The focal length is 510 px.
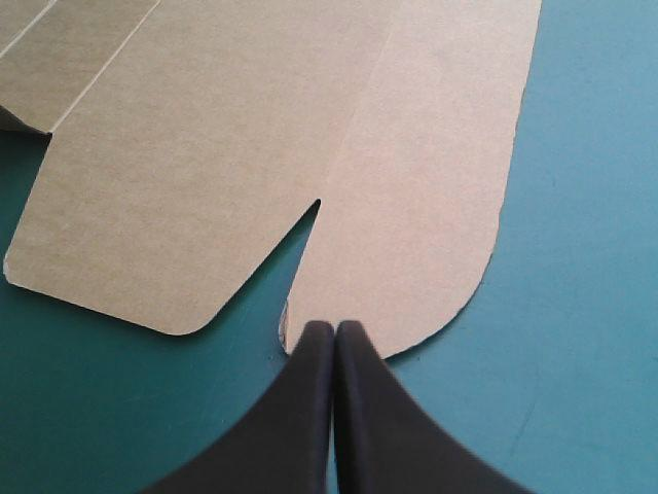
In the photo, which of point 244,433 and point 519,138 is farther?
point 519,138

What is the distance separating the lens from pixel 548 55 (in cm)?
35.6

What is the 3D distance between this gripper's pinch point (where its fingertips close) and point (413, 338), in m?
0.137

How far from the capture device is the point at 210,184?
30.5cm

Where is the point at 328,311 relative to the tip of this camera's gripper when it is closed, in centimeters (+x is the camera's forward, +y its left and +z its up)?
(13.7, 0.1, -1.3)

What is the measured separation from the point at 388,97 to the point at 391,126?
0.088 feet

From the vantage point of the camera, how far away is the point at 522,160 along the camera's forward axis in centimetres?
30.8

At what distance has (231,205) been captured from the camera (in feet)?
0.973

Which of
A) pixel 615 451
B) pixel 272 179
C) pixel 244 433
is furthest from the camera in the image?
pixel 272 179

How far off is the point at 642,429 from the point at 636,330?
4.7cm

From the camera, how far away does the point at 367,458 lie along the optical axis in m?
0.067

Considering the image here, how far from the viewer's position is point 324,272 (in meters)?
0.271

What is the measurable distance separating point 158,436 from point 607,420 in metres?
0.201

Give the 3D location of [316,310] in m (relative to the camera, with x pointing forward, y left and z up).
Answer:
(0.260, 0.006, -0.045)

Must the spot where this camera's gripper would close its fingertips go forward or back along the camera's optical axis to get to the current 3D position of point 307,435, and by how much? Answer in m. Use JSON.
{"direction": "back", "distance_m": 0.049}

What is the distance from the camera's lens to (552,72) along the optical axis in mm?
347

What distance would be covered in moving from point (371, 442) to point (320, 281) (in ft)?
0.647

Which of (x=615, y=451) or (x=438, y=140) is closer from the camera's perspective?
(x=615, y=451)

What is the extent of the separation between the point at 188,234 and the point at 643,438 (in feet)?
0.794

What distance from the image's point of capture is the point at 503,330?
252 millimetres

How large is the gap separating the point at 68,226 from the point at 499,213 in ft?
0.802

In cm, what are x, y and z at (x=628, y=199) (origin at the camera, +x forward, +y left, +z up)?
(29.0, -17.0, 1.4)

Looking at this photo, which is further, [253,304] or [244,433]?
[253,304]

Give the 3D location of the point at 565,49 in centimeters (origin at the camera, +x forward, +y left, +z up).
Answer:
(35.8, -16.6, 12.1)

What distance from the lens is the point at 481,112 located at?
1.082 ft

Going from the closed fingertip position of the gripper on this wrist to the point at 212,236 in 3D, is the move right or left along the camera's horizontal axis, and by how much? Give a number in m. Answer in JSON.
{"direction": "left", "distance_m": 0.066}

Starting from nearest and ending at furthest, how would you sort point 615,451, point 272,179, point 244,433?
point 244,433
point 615,451
point 272,179
